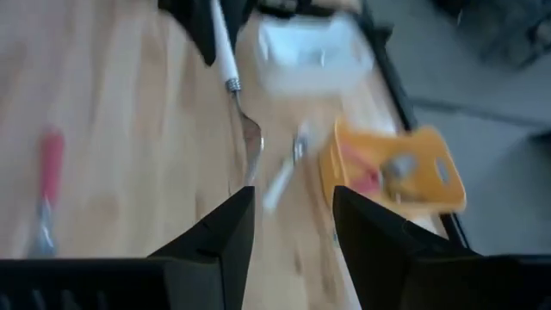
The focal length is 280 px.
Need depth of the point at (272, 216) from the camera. The point at (272, 216) sits about 37.9 centimeters away.
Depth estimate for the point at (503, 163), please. The camera is 206.3 centimeters from the point at (503, 163).
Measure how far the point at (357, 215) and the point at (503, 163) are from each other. My estimate is 259.0 centimeters.
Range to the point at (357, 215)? Depth: 8.6 centimeters.
